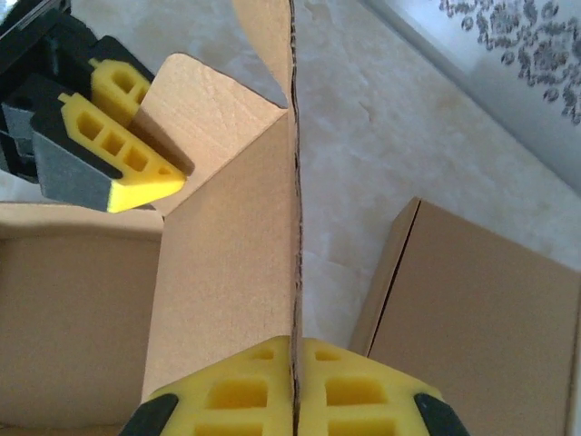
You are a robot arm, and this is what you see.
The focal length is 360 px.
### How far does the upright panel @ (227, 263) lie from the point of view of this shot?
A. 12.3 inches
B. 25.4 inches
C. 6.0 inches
C

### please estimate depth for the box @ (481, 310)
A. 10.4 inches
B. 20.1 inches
A

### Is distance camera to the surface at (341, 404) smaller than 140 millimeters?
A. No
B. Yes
B

